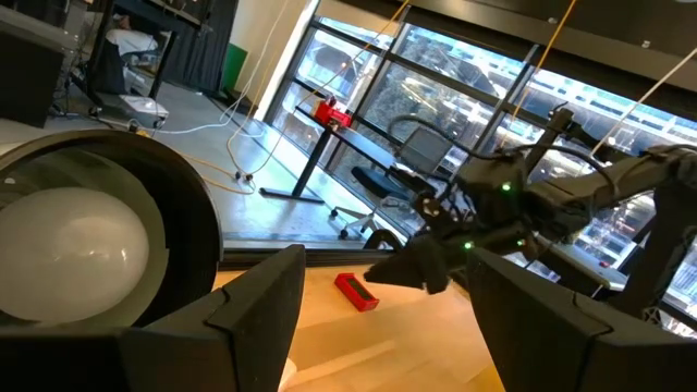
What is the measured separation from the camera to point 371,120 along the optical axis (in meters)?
4.201

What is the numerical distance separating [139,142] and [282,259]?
10.1 centimetres

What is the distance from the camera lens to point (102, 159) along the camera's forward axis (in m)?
0.168

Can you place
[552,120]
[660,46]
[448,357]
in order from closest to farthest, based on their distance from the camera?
[448,357] < [552,120] < [660,46]

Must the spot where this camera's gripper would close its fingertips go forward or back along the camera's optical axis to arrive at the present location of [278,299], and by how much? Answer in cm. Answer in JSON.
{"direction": "back", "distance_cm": 3.0}

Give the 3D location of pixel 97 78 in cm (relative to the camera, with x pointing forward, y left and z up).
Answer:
(269.2, 196.3, 93.0)

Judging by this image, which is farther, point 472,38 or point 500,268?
point 472,38

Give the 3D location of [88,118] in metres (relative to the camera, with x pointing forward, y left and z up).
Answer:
(2.535, 1.911, 0.591)

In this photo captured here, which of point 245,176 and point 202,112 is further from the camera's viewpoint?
point 202,112

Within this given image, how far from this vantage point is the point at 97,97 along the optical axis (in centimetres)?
266.9

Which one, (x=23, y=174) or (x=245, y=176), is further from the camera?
(x=245, y=176)

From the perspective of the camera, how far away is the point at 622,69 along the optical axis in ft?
9.155

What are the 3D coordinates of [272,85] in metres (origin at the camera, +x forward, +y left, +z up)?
(4.934, 1.108, 1.599)

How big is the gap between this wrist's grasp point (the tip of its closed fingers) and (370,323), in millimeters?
384

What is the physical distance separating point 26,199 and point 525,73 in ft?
12.427

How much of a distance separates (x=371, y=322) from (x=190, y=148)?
3.005m

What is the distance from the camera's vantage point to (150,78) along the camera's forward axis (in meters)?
3.295

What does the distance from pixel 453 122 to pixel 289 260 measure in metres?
3.792

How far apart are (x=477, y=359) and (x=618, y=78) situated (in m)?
3.365

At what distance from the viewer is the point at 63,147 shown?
0.120 m

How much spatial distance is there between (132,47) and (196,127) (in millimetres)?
935

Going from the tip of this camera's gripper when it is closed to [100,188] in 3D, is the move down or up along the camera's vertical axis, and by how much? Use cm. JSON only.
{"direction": "up", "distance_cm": 2.4}

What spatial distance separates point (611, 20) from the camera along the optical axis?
2864 mm

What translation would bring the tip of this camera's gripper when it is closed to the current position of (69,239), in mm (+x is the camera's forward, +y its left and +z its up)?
(26, 120, 4)

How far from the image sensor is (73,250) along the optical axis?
0.135m

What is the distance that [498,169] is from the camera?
39.4 centimetres

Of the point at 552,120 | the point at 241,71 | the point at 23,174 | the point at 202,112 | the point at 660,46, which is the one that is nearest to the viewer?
the point at 23,174
